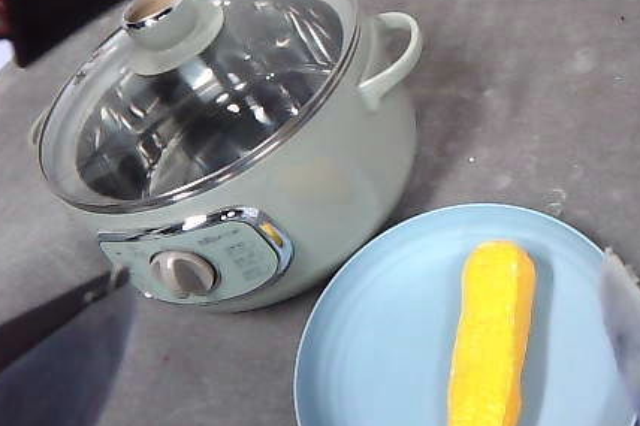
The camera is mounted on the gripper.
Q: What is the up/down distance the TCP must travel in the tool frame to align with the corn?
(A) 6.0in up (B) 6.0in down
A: B
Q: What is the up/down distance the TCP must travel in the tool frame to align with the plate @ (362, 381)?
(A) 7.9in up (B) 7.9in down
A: B
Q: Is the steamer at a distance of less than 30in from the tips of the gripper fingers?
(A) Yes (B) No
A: A
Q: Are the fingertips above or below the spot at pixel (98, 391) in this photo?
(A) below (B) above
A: B
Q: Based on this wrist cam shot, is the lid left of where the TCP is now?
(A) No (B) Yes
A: B
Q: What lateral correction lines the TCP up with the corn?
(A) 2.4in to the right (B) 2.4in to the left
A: A
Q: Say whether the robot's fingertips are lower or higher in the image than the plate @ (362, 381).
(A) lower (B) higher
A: B
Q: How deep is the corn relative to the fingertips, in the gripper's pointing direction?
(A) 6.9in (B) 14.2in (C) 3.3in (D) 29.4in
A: A
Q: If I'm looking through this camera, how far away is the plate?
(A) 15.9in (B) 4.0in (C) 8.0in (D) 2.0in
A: A
